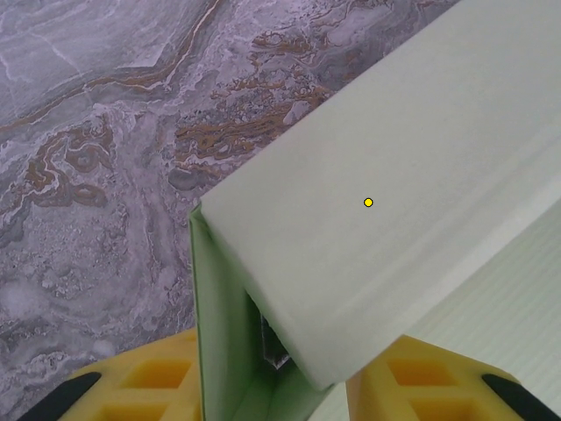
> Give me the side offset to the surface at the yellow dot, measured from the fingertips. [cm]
1.3 to the right
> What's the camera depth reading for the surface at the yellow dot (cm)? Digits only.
5.8
